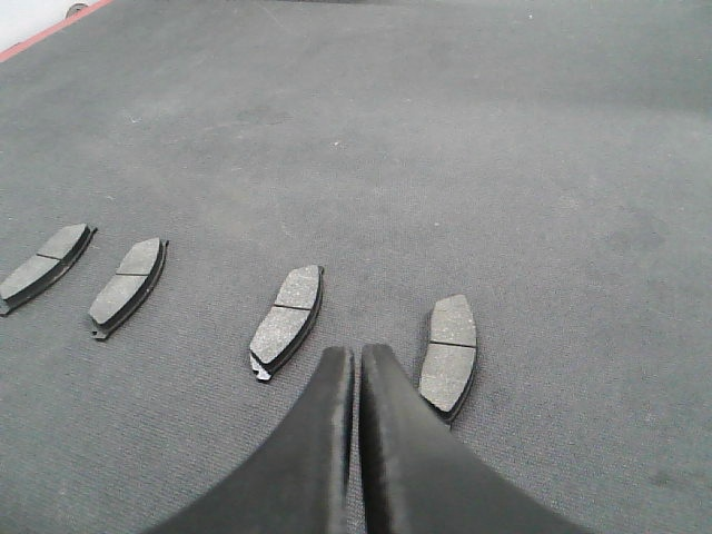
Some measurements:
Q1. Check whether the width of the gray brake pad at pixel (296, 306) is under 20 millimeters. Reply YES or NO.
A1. NO.

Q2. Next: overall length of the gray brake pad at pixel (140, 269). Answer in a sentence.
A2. It comes to about 104 millimeters.

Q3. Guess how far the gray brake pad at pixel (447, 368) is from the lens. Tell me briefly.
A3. Maybe 380 millimeters.

